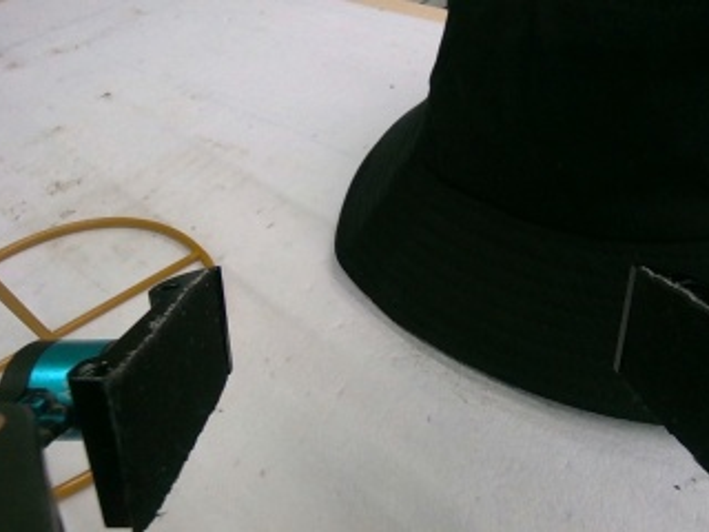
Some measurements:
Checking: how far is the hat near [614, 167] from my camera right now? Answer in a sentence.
Looking through the camera, the hat near [614, 167] is about 17.1 cm away.
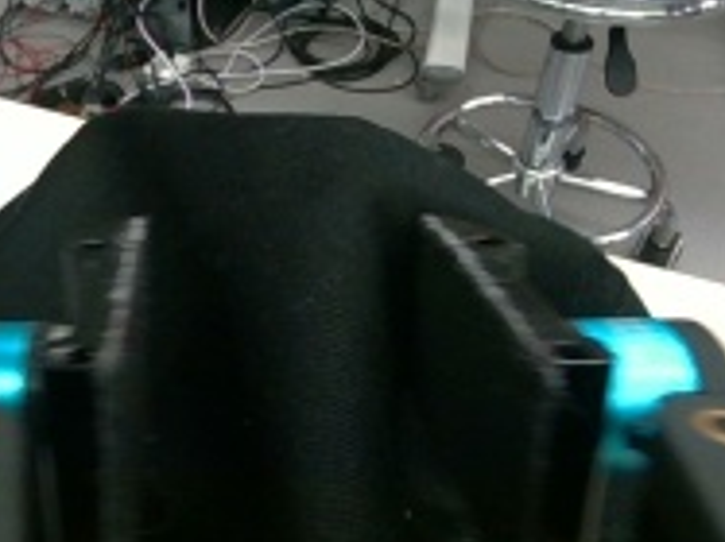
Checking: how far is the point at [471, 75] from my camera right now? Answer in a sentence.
Looking through the camera, the point at [471, 75] is about 158.6 cm away.
